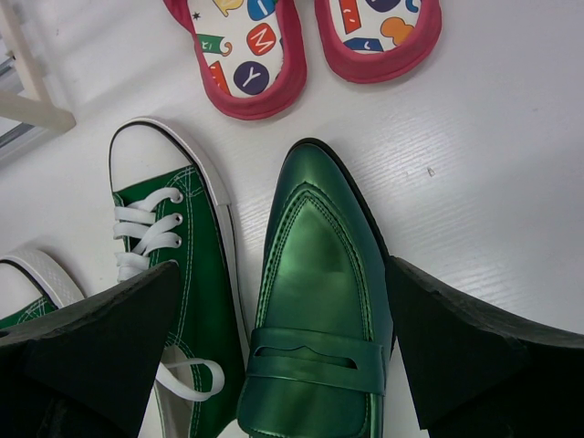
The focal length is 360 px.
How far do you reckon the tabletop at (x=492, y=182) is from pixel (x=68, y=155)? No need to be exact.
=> roughly 371 millimeters
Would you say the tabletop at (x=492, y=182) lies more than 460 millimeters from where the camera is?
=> No
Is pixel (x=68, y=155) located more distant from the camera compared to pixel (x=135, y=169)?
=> Yes
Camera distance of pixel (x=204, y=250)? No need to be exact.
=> It's roughly 278 millimeters from the lens.
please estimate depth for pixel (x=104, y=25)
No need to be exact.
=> Its depth is about 328 millimeters.
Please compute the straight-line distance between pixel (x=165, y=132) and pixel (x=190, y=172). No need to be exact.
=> Just about 39 millimeters.
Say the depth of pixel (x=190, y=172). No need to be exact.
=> Pixel (x=190, y=172) sits about 283 millimeters away.
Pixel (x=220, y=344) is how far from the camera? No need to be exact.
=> Approximately 275 millimeters.
